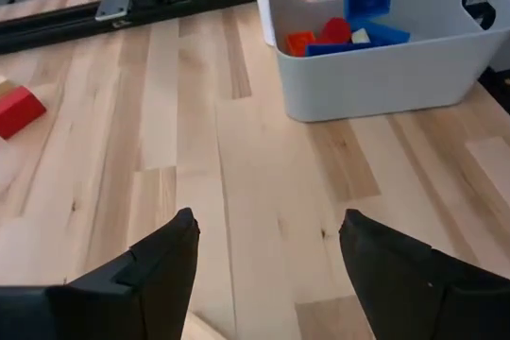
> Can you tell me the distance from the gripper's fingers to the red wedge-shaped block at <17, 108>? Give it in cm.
About 38.5 centimeters
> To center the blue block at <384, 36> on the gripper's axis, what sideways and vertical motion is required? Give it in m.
0.142 meters right, then 0.082 meters up
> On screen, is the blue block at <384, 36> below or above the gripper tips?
Above
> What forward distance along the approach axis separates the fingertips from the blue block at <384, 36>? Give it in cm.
About 25.4 centimeters
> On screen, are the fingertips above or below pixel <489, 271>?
Above
